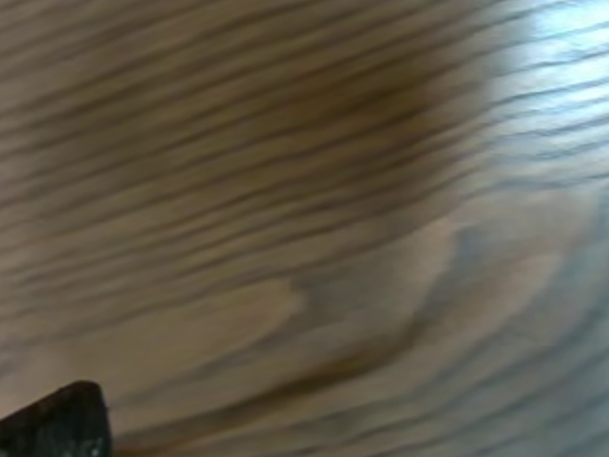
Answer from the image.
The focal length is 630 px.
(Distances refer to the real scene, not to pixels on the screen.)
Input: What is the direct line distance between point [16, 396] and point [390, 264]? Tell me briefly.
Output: That's roughly 0.099 metres.
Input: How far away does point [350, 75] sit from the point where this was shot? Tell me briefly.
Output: That's 0.121 metres.
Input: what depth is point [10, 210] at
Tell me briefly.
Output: 0.150 metres, roughly.
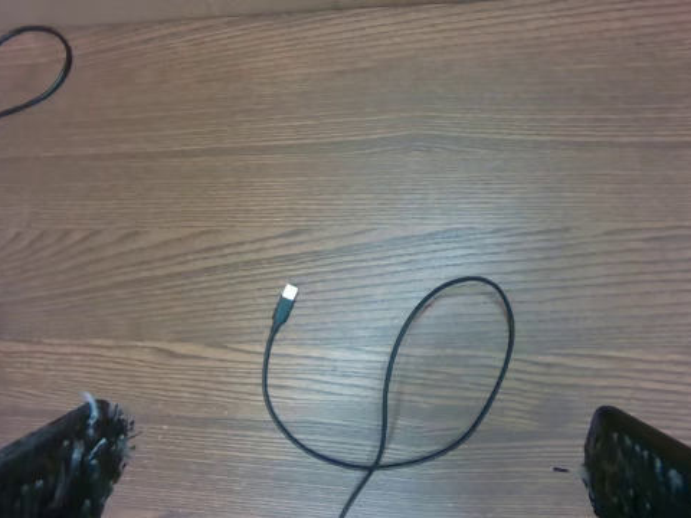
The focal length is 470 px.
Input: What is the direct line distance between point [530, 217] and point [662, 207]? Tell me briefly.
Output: That's roughly 0.125 metres.
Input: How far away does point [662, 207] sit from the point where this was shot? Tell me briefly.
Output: That's 0.436 metres.
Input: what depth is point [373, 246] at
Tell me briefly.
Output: 0.473 metres, roughly.
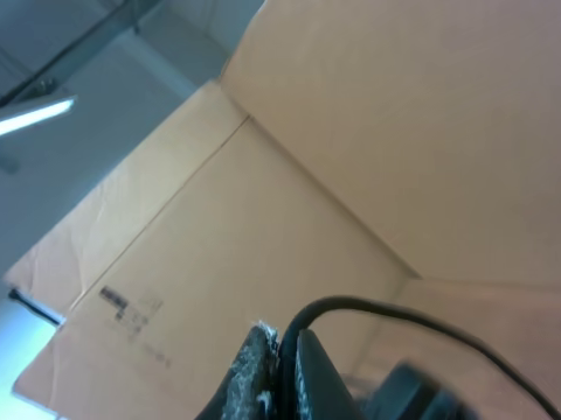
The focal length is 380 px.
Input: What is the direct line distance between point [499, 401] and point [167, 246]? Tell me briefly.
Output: That's roughly 0.771 metres.
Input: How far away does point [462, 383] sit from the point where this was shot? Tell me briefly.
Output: That's 0.744 metres.
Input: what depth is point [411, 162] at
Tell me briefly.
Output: 0.706 metres, roughly.
